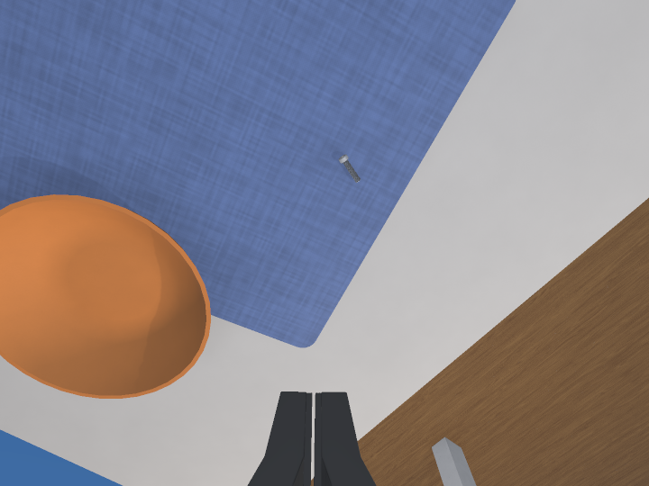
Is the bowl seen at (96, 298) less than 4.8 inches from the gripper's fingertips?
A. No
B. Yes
A.
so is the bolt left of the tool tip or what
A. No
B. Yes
A.
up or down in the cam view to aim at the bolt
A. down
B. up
B.
